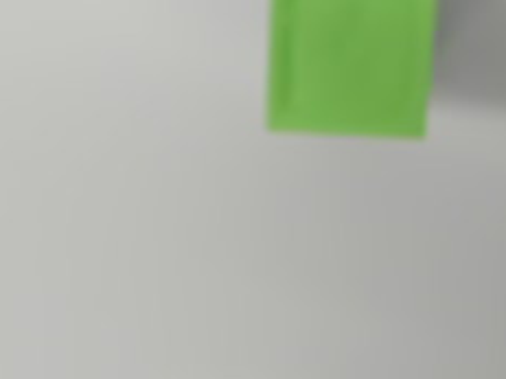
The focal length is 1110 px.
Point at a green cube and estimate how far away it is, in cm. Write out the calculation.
Pixel: (353, 12)
Edge pixels: (272, 39), (432, 46)
Span in the image = √((432 - 272)² + (46 - 39)²) = 160 px
Real span ≈ 5.2 cm
Depth = focal length × real span / span in the image = 1110 × 5.2 / 160 = 36.1 cm
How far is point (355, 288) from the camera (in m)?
0.497
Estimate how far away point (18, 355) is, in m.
0.507
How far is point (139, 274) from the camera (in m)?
0.496
